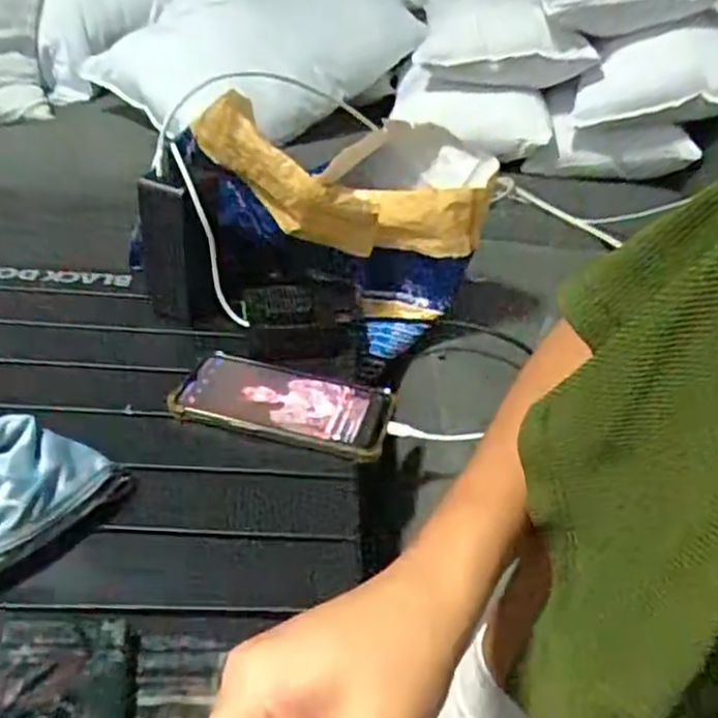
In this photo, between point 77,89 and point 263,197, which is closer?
point 263,197

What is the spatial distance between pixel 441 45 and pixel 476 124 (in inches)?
5.93

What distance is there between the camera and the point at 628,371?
241 mm

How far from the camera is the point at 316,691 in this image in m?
0.23

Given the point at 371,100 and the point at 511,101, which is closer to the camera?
the point at 511,101

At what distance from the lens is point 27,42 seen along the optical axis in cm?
122.8

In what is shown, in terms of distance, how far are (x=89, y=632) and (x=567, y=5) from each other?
3.324 feet

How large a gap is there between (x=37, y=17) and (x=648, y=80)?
103.4 cm

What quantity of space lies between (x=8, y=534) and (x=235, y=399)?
0.646 feet

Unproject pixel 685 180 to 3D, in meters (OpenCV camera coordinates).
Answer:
(0.542, -0.296, 1.226)

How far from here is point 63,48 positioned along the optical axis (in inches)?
54.30

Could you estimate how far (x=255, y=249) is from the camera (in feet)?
2.31

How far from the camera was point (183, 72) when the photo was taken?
1.33m

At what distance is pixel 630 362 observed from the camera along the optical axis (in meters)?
0.24

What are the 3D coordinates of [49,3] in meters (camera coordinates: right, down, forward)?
(-0.555, -0.637, 1.323)

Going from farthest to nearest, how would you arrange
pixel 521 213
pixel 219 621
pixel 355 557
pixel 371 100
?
1. pixel 371 100
2. pixel 521 213
3. pixel 355 557
4. pixel 219 621

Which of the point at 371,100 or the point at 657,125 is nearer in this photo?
the point at 657,125

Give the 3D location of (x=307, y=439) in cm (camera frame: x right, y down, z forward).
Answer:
(-3.8, 6.0, 55.2)

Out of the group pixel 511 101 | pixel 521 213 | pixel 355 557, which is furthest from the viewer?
pixel 511 101

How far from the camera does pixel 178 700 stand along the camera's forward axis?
380 millimetres

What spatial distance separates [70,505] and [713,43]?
43.00 inches

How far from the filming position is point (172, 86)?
1.36 metres

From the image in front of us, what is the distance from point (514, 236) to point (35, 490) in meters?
0.81
